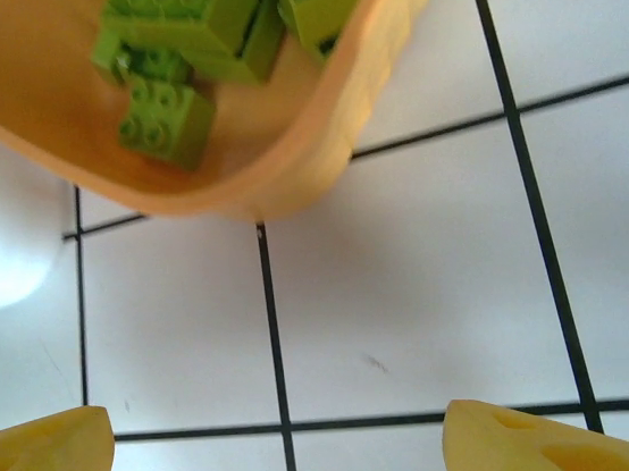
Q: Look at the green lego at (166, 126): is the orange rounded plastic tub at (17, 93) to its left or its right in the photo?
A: Left
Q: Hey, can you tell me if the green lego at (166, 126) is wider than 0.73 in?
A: Yes
